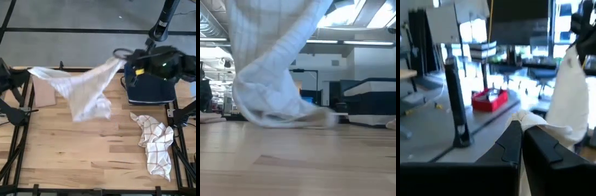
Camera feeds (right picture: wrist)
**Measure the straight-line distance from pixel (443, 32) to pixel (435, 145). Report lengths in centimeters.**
Around 212.4 cm.

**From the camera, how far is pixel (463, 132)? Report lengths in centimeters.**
It's about 222.9 cm away.

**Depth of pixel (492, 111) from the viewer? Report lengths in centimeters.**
Roughly 308.3 cm.

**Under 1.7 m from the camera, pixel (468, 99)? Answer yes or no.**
no

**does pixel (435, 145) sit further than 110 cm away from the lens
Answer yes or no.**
yes

